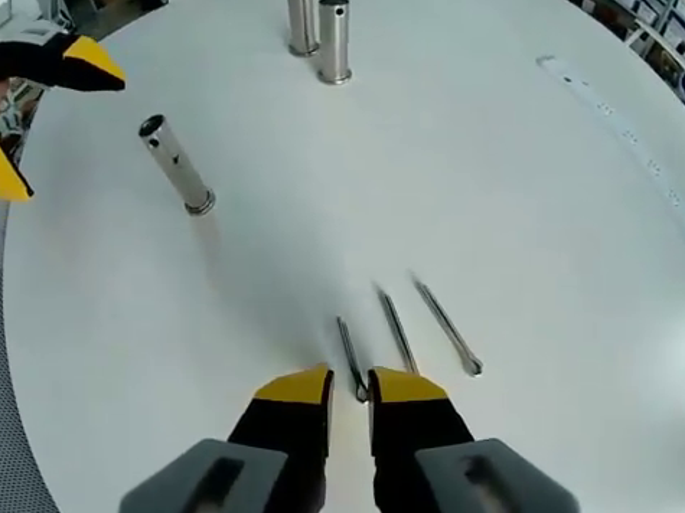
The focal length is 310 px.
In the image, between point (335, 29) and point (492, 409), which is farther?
point (335, 29)

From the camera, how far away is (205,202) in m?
0.15

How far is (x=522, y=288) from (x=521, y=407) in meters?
0.06

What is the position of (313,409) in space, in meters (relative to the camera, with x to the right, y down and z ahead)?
(-0.008, 0.047, 0.085)

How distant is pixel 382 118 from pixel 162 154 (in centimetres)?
13.8

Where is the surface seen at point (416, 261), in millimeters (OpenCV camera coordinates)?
(36, 3, 149)

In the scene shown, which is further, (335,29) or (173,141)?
(335,29)

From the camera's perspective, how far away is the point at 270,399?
8.9cm

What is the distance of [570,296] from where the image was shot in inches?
5.56

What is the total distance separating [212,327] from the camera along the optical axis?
0.441ft

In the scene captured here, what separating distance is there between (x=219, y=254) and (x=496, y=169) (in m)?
0.17

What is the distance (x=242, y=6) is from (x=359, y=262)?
1.191ft

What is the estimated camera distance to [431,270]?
14.7 cm

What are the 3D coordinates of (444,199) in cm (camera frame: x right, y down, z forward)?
(5.8, -3.1, 16.3)

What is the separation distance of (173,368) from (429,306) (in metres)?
0.13

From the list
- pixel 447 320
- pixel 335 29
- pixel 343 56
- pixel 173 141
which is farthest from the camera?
pixel 343 56

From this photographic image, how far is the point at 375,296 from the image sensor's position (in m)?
0.14

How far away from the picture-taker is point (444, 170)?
0.17 metres

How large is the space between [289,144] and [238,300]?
0.322ft

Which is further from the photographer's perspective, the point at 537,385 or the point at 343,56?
the point at 343,56

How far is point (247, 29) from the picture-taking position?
9.49 inches

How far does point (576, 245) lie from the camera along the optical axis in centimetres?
15.3

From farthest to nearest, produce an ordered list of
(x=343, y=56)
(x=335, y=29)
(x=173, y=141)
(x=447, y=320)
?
1. (x=343, y=56)
2. (x=335, y=29)
3. (x=447, y=320)
4. (x=173, y=141)
